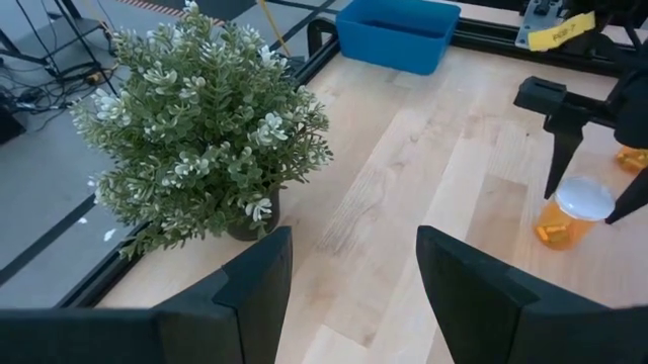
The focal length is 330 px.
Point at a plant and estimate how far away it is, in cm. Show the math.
Position in the image: (208, 129)
Edge pixels: (155, 30), (240, 223)
Apparent span = √((240 − 155)² + (223 − 30)²) = 211 px
Actual span ≈ 14.0 cm
Distance = focal length × actual span ÷ apparent span = 330 × 14.0 ÷ 211 = 21.9 cm
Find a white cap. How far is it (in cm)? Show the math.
Position in the image: (583, 197)
Edge pixels: (556, 199), (614, 199)
Apparent span = 614 − 556 = 58 px
Actual span ≈ 4.9 cm
Distance = focal length × actual span ÷ apparent span = 330 × 4.9 ÷ 58 = 27.9 cm
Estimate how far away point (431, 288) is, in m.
0.094
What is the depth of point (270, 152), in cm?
25.9
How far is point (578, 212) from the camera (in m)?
0.283
